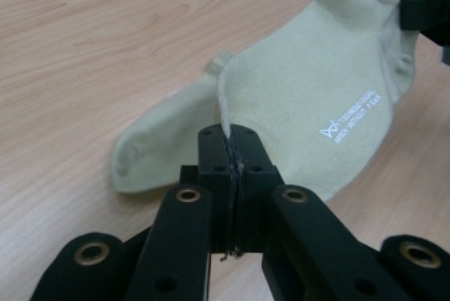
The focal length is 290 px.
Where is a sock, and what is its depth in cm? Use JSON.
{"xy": [313, 86], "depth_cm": 13.8}
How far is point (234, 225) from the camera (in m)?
0.084
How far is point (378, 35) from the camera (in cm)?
16.6
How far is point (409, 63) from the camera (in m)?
0.182
